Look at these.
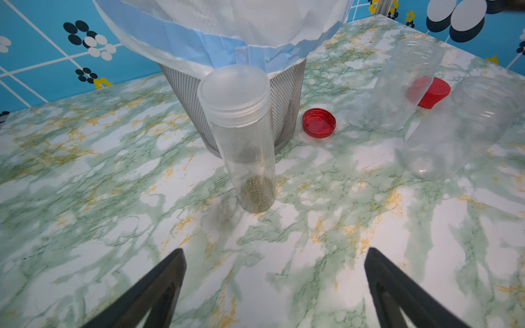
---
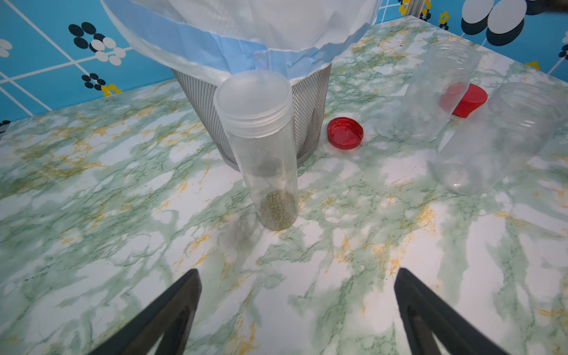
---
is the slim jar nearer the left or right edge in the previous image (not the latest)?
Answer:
right
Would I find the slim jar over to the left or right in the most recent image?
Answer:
right
